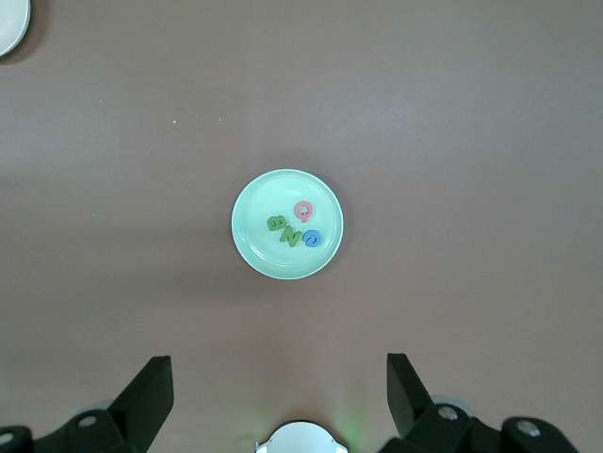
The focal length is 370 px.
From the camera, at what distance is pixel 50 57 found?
24.87 inches

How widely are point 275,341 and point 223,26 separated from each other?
0.577 m

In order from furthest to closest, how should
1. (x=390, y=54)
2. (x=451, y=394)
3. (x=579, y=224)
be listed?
(x=451, y=394) → (x=579, y=224) → (x=390, y=54)

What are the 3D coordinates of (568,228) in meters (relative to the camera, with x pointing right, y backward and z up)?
(0.486, -0.662, -0.002)

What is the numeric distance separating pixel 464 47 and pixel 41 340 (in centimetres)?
96.7

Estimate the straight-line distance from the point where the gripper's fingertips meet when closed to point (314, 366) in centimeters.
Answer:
59.7

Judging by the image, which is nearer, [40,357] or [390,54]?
[390,54]

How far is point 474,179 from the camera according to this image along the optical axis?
65.1cm

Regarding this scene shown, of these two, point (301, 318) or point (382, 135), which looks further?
point (301, 318)

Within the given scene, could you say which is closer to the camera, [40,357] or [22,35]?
[22,35]

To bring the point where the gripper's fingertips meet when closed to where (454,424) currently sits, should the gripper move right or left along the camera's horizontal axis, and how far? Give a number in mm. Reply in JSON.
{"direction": "right", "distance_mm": 52}

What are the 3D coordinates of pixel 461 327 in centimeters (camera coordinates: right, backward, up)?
(30.4, -70.0, -19.3)

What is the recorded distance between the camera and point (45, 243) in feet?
2.266

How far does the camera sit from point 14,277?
70.5cm

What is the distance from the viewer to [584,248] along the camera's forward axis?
0.667 meters

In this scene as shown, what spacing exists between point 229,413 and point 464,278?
0.540 metres

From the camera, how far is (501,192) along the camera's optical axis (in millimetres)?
653

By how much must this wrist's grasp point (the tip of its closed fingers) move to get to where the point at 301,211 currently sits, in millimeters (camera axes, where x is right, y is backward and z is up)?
(6, -499, 89)

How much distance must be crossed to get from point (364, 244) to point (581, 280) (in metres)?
0.416

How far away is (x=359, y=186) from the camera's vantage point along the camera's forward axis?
0.658 metres

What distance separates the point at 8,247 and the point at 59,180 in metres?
0.172

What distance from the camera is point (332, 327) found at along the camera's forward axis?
2.313 feet

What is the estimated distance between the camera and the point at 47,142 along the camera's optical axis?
658 millimetres

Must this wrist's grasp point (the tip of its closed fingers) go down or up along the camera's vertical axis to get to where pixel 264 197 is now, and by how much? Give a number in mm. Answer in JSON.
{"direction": "up", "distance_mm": 114}

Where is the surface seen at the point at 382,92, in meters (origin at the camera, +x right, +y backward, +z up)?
(0.136, -0.629, 0.235)

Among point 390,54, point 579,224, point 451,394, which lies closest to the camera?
point 390,54

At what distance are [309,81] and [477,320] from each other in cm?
54.2
